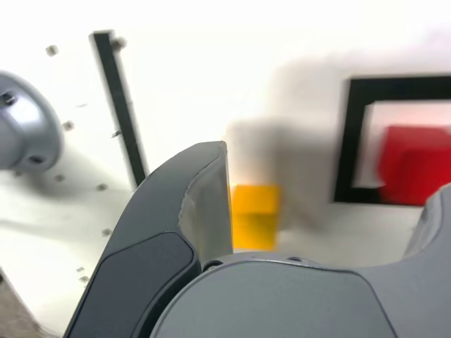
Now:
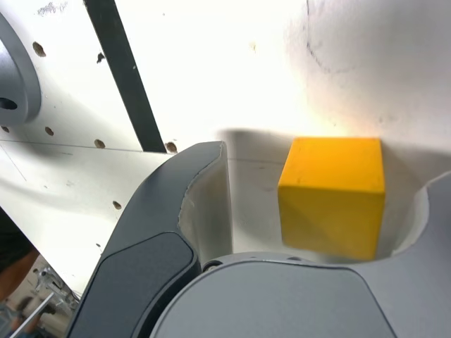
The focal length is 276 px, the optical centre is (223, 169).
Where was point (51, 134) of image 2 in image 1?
[60, 180]
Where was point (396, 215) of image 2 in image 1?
[290, 228]
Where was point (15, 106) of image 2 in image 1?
[43, 160]
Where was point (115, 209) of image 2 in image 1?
[104, 236]
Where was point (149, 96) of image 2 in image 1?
[144, 159]
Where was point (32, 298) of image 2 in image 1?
out of view
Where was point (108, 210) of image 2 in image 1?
[96, 238]
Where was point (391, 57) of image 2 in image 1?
[274, 148]
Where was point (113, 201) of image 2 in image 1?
[103, 230]
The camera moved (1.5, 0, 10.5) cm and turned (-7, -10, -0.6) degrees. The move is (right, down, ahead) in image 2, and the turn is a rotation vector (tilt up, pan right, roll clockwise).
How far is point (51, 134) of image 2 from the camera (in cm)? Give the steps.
Same point in image 1: (60, 180)
Lens distortion: small
Corrected for the turn = (60, 180) rotated by (7, 10, 0.6) degrees = (119, 145)
Shift in x = 119 - 51 = 68 px
Pixels from centre = 119 - 223 = -104 px
Depth = (focal length · move right - pixels from centre · move ahead) / shift = (276 · 1.5 - (-104) · 10.5) / 68 = (414 - (-1092)) / 68 = 1506 / 68 = 22.1 cm
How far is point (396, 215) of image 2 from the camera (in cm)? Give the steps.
Same point in image 1: (290, 228)
Lens distortion: small
Corrected for the turn = (290, 228) rotated by (7, 10, 0.6) degrees = (342, 197)
Shift in x = 342 - 396 = -54 px
Pixels from centre = 342 - 223 = 119 px
Depth = (focal length · move right - pixels from centre · move ahead) / shift = (276 · 1.5 - 119 · 10.5) / (-54) = (414 - 1249.5) / (-54) = -835.5 / (-54) = 15.5 cm
